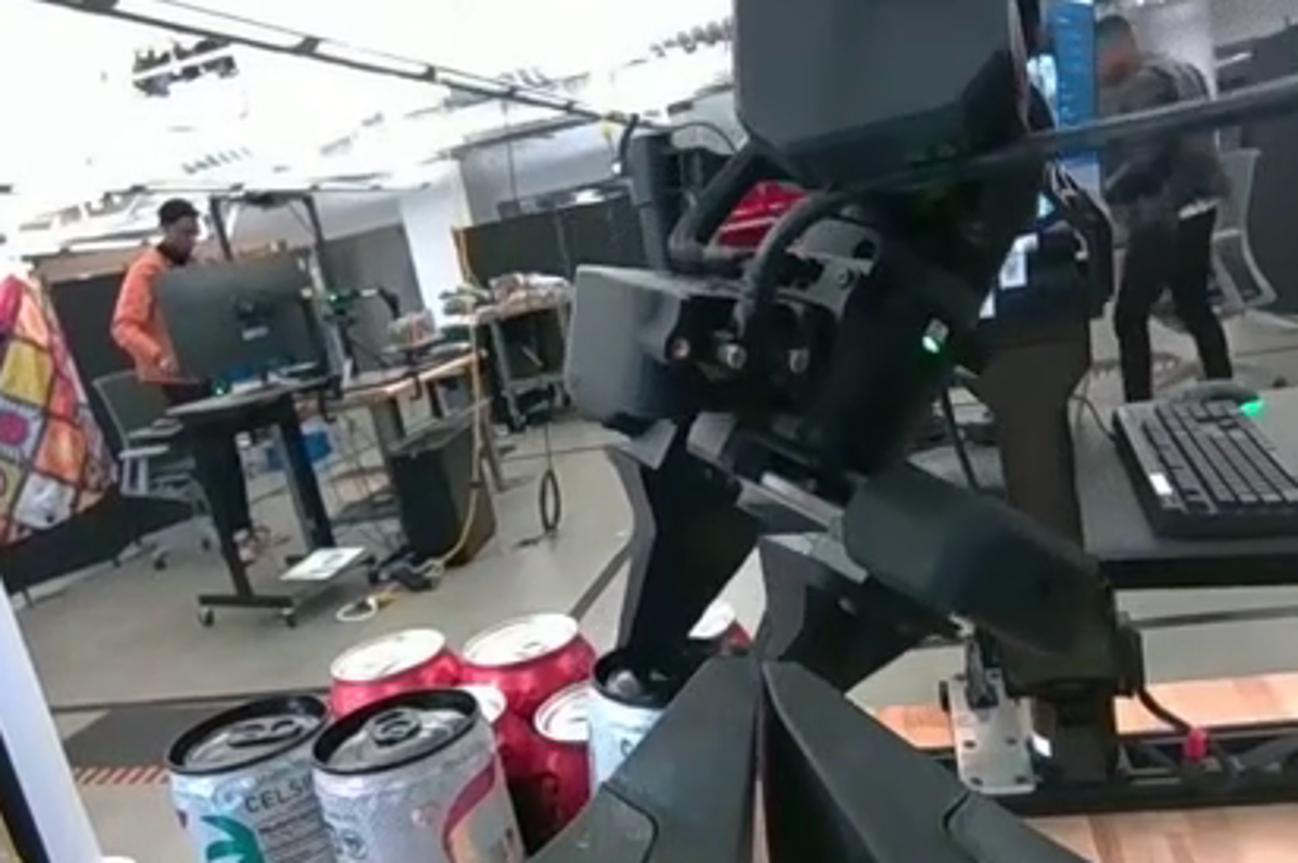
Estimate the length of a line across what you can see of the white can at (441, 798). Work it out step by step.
Physical size ≈ 5.3 cm
Endpoints: (333, 828), (507, 781)
Apparent size = √((507 − 333)² + (828 − 781)²) = 180 px
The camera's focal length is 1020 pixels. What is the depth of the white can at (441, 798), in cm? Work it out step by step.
Depth = focal length × physical size / apparent size = 1020 × 5.3 / 180 = 30.0 cm
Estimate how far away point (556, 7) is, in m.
5.071
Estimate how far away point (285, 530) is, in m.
4.963
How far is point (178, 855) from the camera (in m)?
2.545
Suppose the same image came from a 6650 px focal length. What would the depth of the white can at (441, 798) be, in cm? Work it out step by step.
Depth = focal length × physical size / apparent size = 6650 × 5.3 / 180 = 195.8 cm
